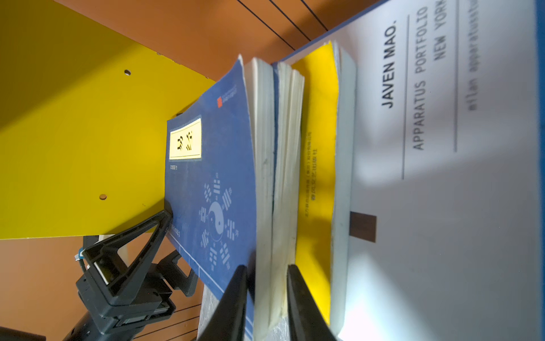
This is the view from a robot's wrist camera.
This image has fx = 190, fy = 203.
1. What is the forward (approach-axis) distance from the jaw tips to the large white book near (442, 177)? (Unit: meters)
0.006 meters
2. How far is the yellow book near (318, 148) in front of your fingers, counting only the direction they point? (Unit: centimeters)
3.6 centimeters
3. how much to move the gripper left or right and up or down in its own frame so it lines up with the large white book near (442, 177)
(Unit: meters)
Right 0.074 meters, then up 0.048 meters
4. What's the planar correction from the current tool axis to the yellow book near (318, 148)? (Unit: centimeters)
Right 3.1 centimeters, then up 4.8 centimeters
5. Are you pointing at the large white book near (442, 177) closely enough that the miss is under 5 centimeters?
No
